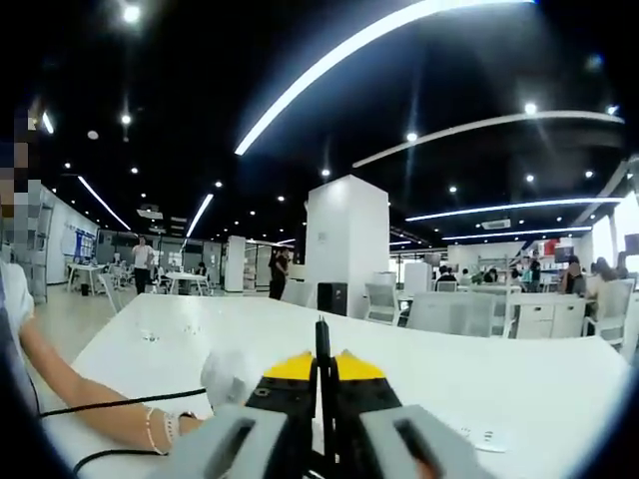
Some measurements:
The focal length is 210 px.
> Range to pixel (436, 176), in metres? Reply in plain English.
Pixel (436, 176) lies at roughly 3.26 m from the camera.
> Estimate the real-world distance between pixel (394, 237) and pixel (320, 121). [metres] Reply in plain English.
Going straight from pixel (394, 237) to pixel (320, 121) covers 3.83 m.
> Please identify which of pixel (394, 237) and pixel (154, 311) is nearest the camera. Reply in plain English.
Comparing pixel (394, 237) with pixel (154, 311), the nearer to the camera is pixel (154, 311).
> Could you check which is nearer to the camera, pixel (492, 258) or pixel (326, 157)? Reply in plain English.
Between pixel (492, 258) and pixel (326, 157), the one more in the foreground is pixel (326, 157).
